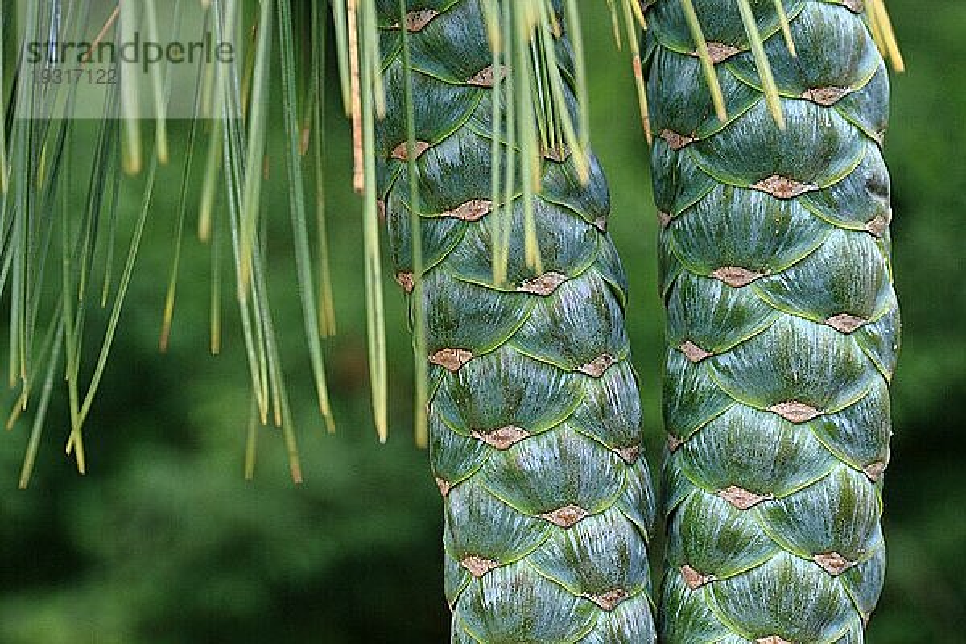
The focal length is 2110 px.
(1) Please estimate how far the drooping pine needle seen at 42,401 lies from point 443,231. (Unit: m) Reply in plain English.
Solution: ~0.072 m
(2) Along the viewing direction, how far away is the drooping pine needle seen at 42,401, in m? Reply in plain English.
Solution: 0.336 m, roughly.
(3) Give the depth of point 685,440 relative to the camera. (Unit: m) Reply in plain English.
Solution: Depth: 0.360 m.
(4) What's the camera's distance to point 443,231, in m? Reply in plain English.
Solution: Somewhere near 0.354 m.
